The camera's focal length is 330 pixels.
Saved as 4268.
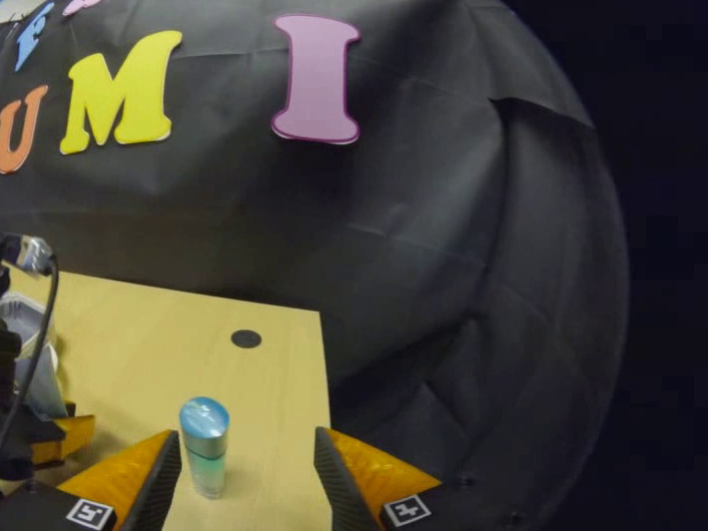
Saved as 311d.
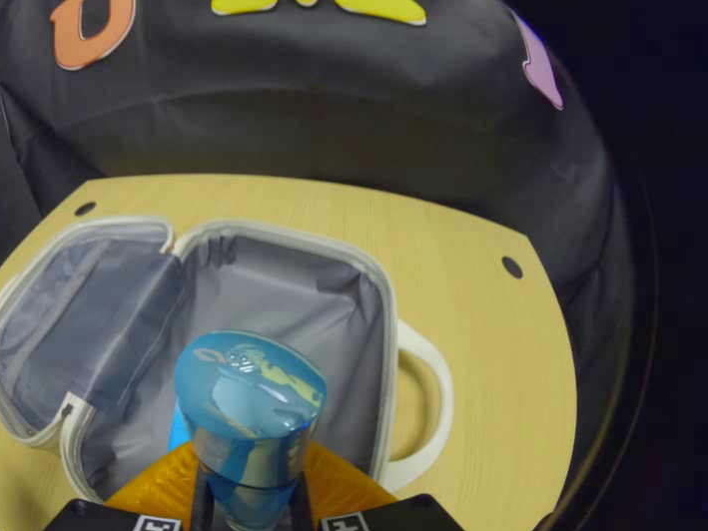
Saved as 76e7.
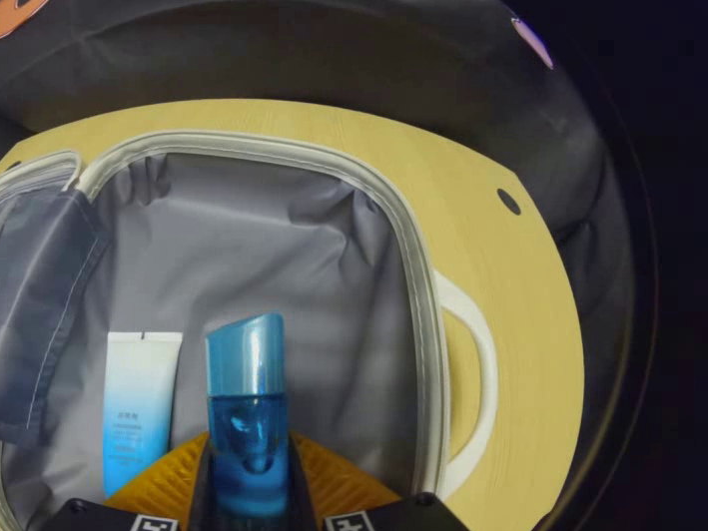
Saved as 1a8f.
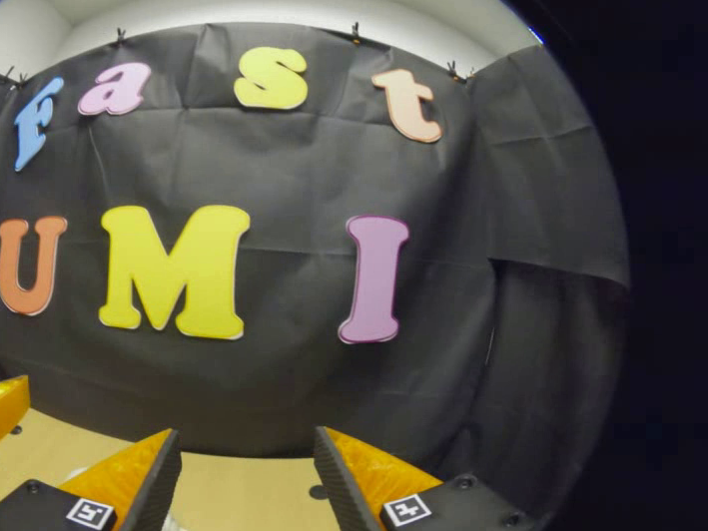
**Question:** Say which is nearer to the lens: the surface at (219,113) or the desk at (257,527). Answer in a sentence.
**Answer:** The desk at (257,527) is nearer the lens.

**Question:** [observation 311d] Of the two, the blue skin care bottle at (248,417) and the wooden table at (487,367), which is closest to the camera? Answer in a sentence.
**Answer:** The blue skin care bottle sits closer.

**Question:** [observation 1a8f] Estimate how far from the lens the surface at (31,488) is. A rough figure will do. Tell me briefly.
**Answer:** Roughly 3 cm.

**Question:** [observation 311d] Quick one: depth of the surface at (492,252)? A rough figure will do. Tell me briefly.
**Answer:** Approximately 52 cm.

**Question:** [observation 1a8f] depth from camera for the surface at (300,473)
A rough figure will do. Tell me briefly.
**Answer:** Maybe 61 cm.

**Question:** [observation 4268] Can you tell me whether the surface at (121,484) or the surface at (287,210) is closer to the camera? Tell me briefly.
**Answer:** The surface at (121,484), by the look of it.

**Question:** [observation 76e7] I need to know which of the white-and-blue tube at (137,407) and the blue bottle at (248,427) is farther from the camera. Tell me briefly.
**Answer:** Looks like the white-and-blue tube.

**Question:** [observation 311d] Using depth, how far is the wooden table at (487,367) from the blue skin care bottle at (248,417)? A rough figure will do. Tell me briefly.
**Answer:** Estimated: 34 cm.

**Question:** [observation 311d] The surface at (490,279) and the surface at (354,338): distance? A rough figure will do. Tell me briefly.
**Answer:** Somewhere around 28 cm.

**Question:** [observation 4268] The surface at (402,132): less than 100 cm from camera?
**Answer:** Yes

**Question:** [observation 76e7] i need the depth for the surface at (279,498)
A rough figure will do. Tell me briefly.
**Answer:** 9 cm from the camera.

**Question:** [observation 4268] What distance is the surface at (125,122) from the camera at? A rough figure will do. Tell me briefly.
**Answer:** Close to 47 cm.

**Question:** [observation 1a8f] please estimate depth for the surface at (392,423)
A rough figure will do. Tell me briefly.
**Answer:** Around 75 cm.

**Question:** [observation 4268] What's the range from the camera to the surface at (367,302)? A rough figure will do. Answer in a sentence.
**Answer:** It's 71 cm away.

